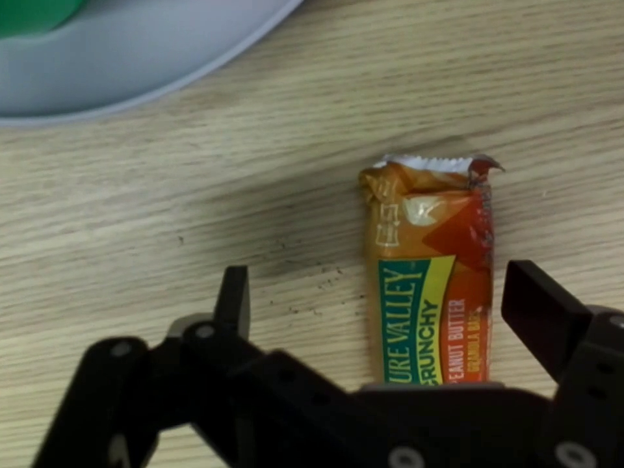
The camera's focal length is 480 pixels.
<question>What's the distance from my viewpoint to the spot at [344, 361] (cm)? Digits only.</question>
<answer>19.7</answer>
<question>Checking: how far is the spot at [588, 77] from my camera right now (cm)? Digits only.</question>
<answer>17.0</answer>
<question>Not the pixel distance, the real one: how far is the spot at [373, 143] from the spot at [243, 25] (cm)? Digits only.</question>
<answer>5.9</answer>
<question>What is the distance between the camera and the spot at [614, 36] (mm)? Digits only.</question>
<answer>166</answer>
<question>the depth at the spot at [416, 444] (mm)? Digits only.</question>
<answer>75</answer>
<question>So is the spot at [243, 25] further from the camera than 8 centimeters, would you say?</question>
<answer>yes</answer>
